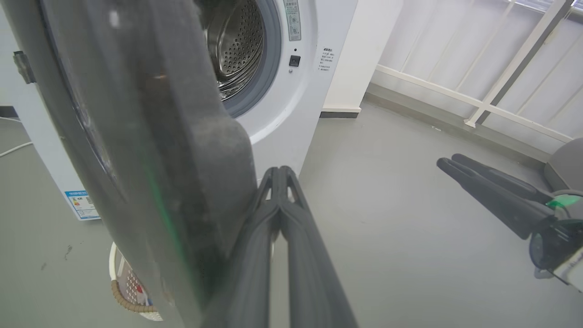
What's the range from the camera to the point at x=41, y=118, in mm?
382 mm
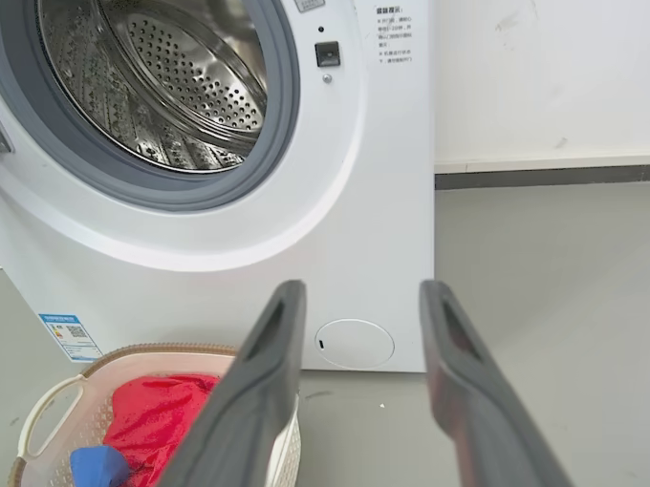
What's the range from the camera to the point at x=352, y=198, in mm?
518 mm
